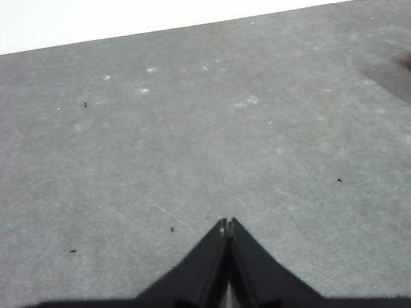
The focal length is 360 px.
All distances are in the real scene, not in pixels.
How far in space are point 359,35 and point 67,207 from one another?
20.42 inches

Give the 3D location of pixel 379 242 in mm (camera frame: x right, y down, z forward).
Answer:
(121, 61, 240)

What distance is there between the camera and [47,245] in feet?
0.901

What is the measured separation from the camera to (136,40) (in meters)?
0.665

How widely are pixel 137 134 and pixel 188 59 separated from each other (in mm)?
221

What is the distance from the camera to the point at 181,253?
0.253 meters

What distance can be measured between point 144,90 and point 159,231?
262mm

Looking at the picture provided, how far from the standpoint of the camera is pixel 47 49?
0.667 metres

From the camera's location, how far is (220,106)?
0.425 m

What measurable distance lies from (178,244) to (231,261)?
158mm

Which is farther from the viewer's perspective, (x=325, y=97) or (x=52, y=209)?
(x=325, y=97)

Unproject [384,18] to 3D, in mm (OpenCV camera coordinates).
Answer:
(325, -248, 636)

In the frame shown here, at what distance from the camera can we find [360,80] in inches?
17.43

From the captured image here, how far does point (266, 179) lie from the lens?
30.6 centimetres

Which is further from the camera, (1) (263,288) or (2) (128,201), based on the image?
(2) (128,201)

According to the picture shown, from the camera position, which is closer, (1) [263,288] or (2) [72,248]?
(1) [263,288]

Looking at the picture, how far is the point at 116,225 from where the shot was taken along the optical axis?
28.3 cm
